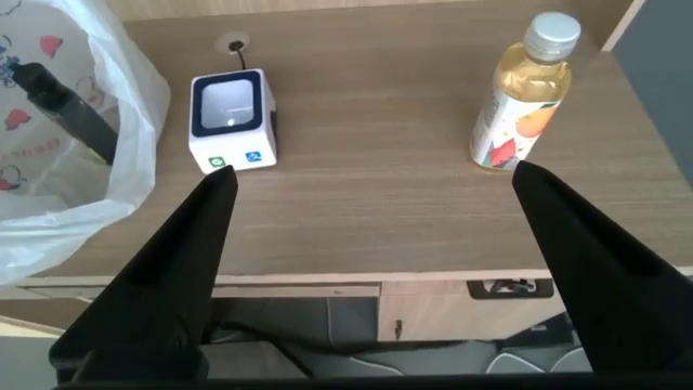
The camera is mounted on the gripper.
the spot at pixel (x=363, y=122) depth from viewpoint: 0.485 m
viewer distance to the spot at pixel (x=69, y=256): 0.406 m
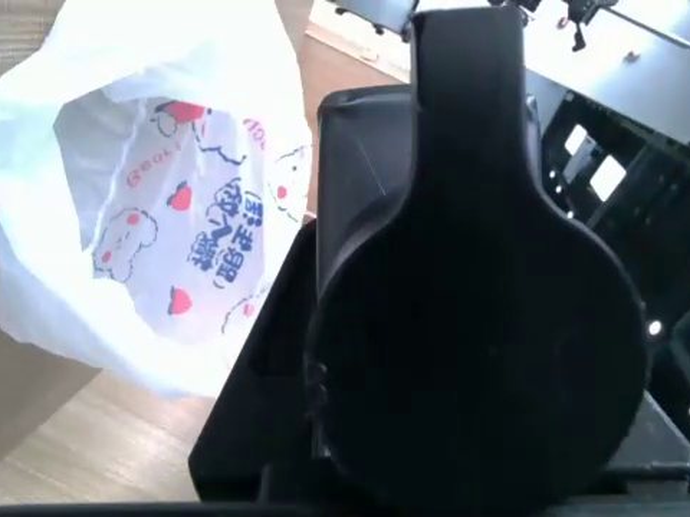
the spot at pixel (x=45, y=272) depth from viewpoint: 0.300 m
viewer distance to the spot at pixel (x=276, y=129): 0.395 m
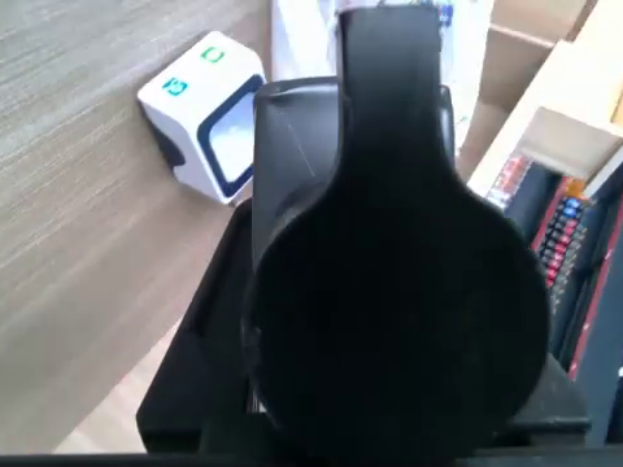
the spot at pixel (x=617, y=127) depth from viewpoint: 0.830 m
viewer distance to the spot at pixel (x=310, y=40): 0.399 m
